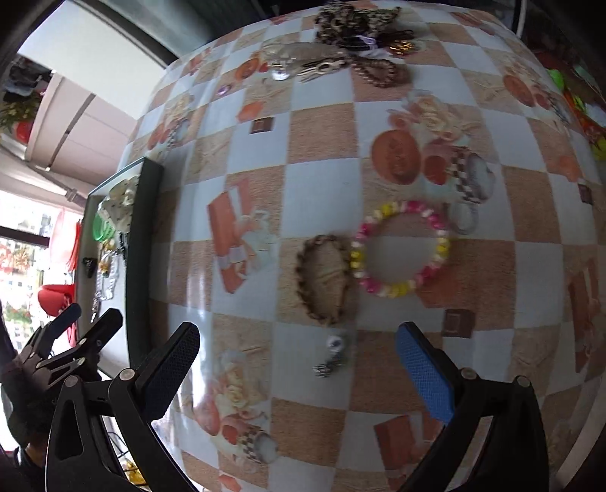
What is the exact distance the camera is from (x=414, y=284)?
14.0cm

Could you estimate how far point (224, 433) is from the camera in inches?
7.07

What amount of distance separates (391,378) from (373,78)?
10.25 inches

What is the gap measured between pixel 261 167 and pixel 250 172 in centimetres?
1.1

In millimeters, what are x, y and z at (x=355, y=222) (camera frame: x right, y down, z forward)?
(43, -26, 166)

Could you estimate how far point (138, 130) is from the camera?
1.040 feet

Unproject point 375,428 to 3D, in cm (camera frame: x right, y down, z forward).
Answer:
(6.1, 13.2, 13.7)

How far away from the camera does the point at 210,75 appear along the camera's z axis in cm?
27.0

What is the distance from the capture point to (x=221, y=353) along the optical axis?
0.625 feet

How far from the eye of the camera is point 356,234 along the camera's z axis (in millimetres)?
163

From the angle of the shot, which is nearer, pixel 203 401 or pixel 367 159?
pixel 367 159

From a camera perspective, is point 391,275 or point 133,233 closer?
point 391,275

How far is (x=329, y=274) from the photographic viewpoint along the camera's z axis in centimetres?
16.7

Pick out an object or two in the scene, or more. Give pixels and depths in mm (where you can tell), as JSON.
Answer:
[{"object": "brown bead bracelet", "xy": [325, 278]}, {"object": "small silver charm", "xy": [333, 356], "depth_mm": 156}, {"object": "box", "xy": [139, 246], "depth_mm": 227}, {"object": "pink-and-yellow bead bracelet", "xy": [401, 248]}]

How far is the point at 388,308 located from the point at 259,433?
6.30 inches

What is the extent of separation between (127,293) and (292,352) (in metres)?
0.189

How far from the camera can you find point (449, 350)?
5.09 inches

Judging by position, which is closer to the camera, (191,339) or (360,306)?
(191,339)
